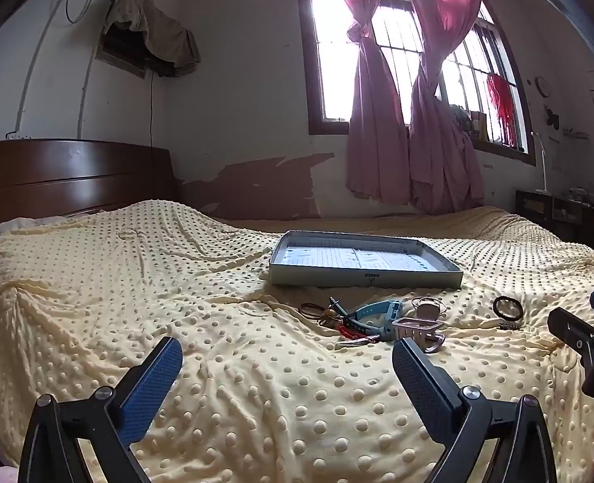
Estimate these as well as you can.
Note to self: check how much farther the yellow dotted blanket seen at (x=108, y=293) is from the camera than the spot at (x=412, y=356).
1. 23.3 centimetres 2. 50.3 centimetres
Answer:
1. 23.3 centimetres
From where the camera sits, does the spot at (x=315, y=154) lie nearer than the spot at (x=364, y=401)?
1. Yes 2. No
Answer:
2. No
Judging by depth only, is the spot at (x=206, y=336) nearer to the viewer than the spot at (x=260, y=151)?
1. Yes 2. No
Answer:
1. Yes
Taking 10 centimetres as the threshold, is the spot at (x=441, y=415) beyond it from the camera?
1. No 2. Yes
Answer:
1. No
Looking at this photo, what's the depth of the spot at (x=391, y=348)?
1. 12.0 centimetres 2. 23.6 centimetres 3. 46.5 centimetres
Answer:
2. 23.6 centimetres
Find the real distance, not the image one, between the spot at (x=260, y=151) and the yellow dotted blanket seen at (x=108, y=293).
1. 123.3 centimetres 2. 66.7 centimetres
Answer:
1. 123.3 centimetres
